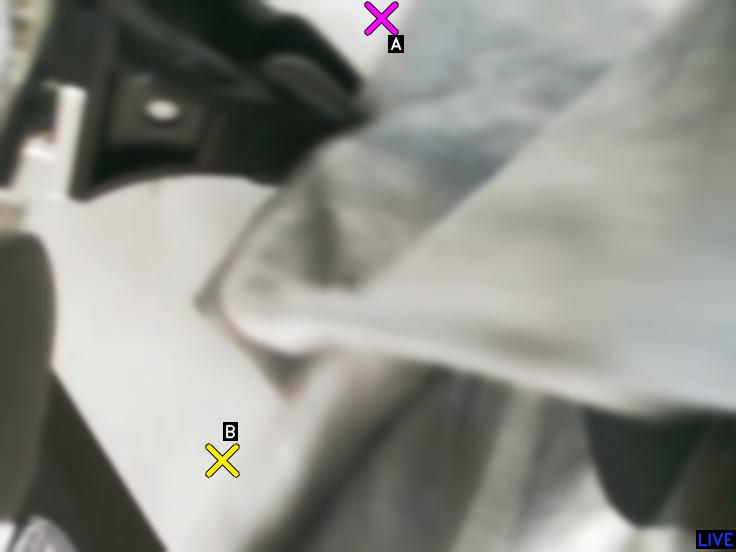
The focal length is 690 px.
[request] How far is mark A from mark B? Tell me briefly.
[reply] From mark A to mark B it is 158 mm.
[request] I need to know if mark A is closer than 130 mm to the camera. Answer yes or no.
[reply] No.
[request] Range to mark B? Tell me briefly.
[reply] From the lens, mark B is about 231 mm away.
